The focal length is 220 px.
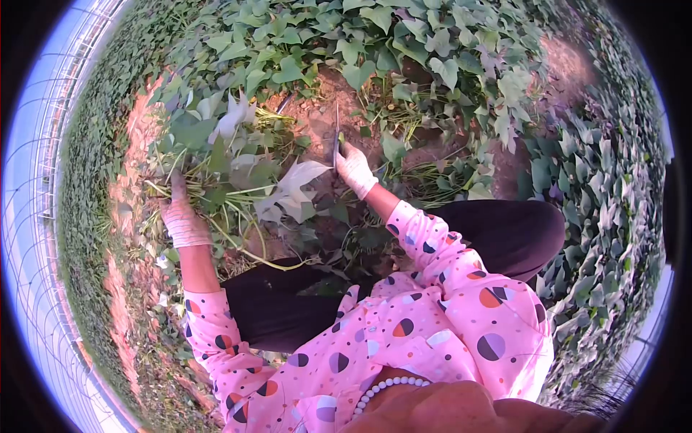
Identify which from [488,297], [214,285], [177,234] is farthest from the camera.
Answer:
[214,285]

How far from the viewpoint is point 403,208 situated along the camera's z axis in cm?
42.3

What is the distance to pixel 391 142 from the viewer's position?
51.5 cm

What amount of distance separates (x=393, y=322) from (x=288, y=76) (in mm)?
575

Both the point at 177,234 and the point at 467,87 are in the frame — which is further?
the point at 467,87

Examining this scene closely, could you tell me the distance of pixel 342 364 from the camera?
0.788ft

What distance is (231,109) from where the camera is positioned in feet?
1.27

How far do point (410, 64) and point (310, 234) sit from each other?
2.359 ft

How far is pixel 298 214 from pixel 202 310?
0.754ft

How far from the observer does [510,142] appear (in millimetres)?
549

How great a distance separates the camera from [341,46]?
48.0 centimetres

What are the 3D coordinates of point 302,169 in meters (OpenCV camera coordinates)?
(-0.058, -0.067, 0.326)

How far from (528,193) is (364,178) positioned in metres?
0.73

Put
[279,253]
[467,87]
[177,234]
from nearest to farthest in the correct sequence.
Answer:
[177,234]
[467,87]
[279,253]

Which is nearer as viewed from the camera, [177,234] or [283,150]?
[177,234]

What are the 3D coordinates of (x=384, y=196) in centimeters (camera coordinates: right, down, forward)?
(8.4, -3.5, 43.2)

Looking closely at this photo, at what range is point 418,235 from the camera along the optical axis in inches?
16.01

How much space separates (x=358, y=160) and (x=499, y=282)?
0.35m

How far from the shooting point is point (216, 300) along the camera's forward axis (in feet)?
0.98

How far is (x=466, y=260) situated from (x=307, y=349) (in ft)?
0.96

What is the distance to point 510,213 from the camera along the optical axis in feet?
1.22

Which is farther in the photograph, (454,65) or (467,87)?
(467,87)

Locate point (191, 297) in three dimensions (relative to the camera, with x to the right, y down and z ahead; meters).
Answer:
(-0.236, 0.130, 0.272)
